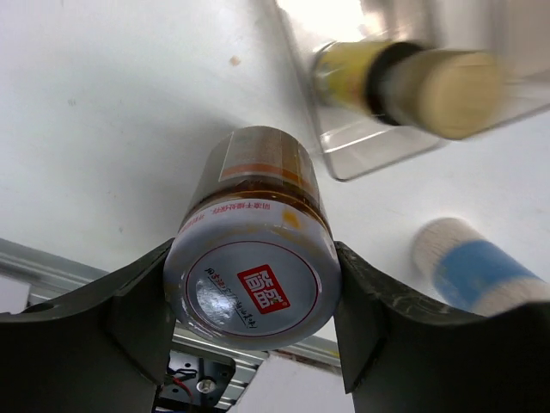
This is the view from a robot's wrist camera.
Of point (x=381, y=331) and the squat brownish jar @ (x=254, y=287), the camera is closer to point (x=381, y=331).
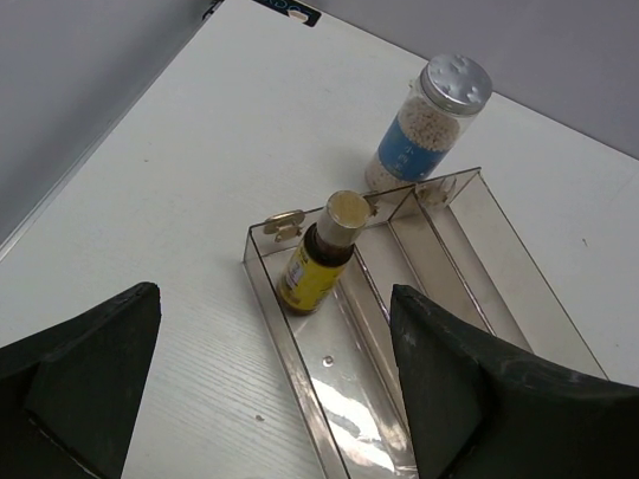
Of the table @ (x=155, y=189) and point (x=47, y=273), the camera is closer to point (x=47, y=273).
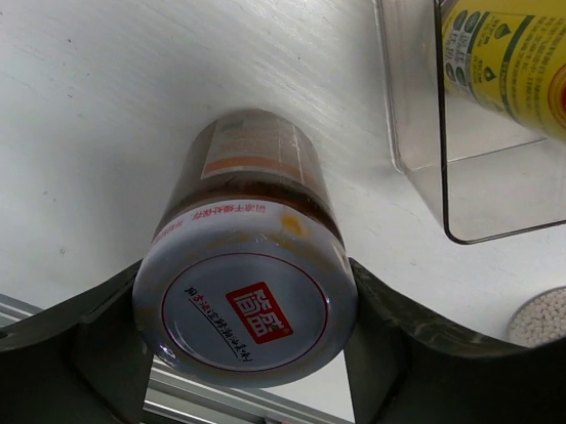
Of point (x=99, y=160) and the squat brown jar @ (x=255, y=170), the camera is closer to the squat brown jar @ (x=255, y=170).
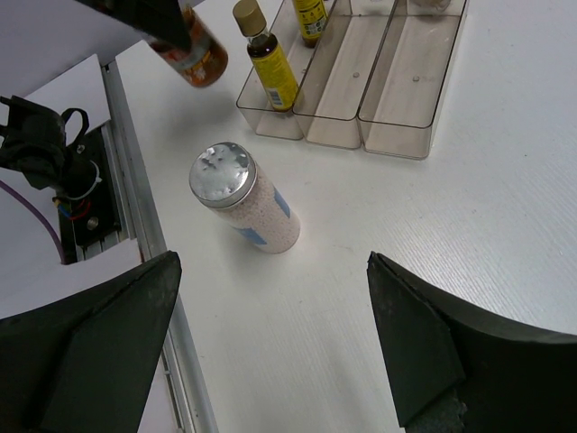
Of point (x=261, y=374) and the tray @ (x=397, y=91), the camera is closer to point (x=261, y=374).
